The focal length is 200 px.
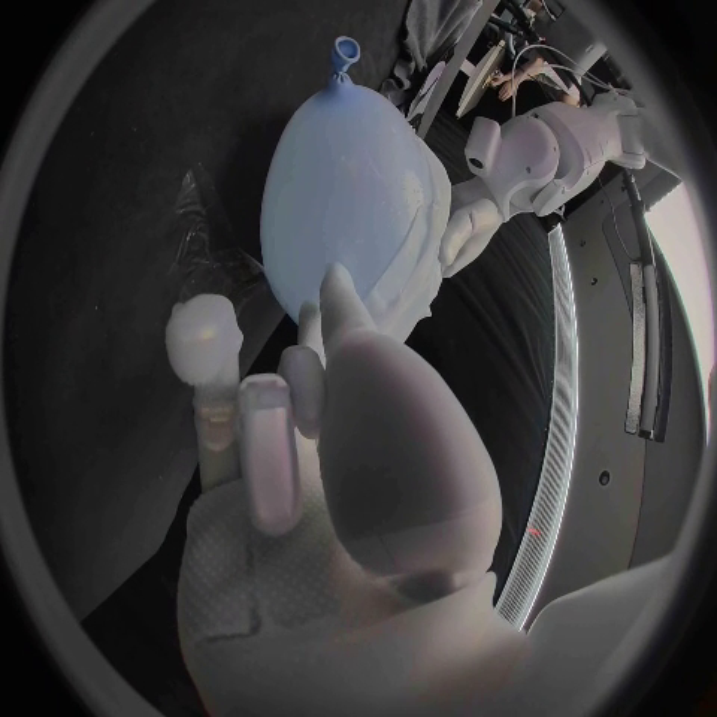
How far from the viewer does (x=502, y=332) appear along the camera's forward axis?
1024 millimetres

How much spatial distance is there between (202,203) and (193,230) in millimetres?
17

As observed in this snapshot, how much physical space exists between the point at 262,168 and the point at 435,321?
87.8 cm

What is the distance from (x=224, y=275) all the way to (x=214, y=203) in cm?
6.4

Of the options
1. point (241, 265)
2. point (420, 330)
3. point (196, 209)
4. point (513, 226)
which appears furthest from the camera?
point (513, 226)

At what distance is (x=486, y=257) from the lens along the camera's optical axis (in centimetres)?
108.0

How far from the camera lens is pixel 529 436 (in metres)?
1.015

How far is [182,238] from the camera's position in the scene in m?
0.100

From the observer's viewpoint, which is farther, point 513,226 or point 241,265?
point 513,226

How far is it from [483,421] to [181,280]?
1162 millimetres

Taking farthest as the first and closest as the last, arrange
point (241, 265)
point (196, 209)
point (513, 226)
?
point (513, 226) > point (241, 265) > point (196, 209)

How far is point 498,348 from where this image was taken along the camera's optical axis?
3.256 ft

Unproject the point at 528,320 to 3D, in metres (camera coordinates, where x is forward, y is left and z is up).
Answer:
(1.149, -1.281, 0.218)

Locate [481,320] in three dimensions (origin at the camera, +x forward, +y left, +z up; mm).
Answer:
(976, -705, 163)

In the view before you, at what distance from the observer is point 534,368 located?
43.44 inches

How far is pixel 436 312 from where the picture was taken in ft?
2.914

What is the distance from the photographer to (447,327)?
2.943 feet

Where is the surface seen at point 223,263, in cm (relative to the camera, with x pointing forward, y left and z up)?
(15.1, 11.5, 6.7)

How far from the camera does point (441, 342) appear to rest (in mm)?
876

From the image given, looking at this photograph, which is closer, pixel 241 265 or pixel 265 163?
pixel 265 163

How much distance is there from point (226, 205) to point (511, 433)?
1.413 m

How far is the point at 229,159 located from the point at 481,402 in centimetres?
114.0
